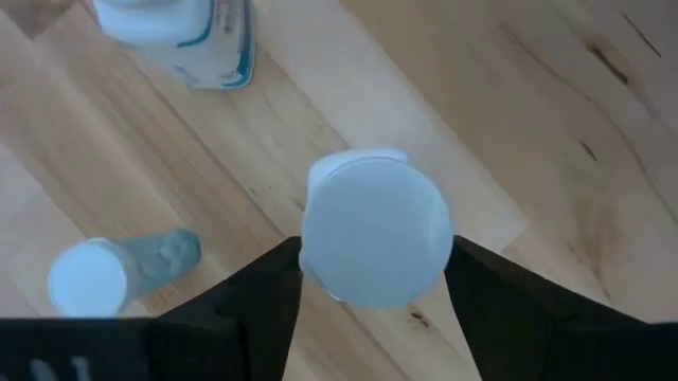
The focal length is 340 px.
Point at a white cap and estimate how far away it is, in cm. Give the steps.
Position in the image: (92, 279)
Edge pixels: (48, 277), (137, 277)
Size in pixels = 137 - 48 = 89 px
True size ~ 2.8 cm
Distance from the camera = focal length * true size / size in pixels = 340 * 2.8 / 89 = 10.7 cm
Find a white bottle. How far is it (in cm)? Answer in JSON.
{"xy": [192, 35], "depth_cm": 11.4}
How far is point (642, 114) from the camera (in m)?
0.169
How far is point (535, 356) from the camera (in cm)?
6.4
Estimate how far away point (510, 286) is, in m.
0.072
